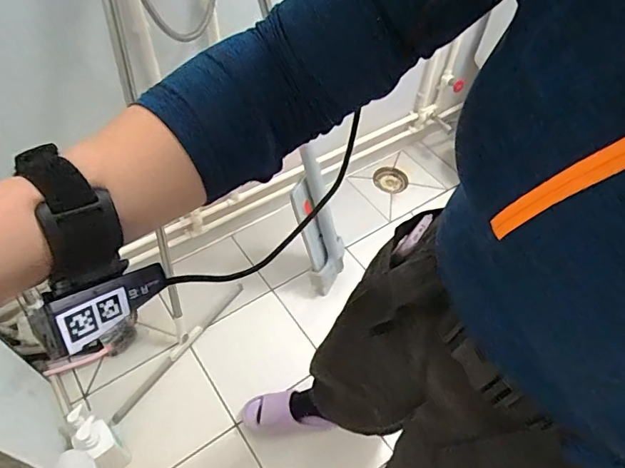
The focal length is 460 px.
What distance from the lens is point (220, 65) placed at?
0.293 m

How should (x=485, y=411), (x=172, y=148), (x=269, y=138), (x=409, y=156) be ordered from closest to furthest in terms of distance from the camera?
(x=172, y=148), (x=269, y=138), (x=485, y=411), (x=409, y=156)

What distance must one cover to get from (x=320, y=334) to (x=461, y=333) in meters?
1.151

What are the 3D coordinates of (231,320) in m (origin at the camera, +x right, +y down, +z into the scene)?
(-0.251, 0.269, 1.439)

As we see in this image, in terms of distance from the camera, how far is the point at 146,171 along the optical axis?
0.261m

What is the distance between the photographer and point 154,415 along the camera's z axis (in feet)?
4.158

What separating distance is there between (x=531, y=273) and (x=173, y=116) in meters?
0.214

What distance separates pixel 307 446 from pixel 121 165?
1148 mm

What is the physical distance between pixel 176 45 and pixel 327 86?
0.823 meters

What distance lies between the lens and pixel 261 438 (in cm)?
121.0

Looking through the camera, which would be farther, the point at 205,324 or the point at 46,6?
the point at 205,324

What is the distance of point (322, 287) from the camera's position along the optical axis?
145.6 centimetres

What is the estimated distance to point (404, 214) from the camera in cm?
174.2

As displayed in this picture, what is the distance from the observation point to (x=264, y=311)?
4.883ft

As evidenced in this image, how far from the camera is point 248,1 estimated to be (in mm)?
1056

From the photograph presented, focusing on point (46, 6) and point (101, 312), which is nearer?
point (101, 312)

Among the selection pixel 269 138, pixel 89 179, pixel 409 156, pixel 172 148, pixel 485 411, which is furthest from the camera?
pixel 409 156

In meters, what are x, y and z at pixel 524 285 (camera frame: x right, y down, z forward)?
(0.110, 0.027, 0.242)

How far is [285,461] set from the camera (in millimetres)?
1199

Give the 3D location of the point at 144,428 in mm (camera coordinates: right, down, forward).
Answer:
(-450, 521, 1244)

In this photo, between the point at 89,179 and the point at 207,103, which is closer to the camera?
the point at 89,179

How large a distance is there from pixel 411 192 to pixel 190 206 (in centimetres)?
155.3

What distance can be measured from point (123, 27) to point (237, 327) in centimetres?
87.6
